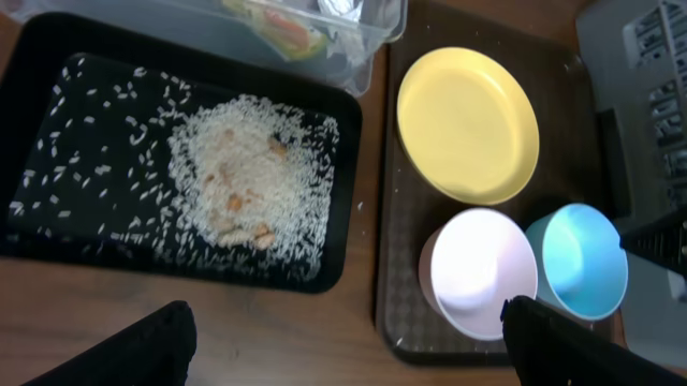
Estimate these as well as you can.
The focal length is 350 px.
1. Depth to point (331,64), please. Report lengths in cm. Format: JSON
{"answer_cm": 33.0}
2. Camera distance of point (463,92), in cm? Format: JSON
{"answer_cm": 41.3}
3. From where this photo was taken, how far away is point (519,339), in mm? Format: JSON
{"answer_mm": 82}
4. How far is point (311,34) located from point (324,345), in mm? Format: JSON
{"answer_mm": 268}
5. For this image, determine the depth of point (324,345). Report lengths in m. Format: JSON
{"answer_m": 0.314}
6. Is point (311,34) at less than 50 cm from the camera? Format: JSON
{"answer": true}
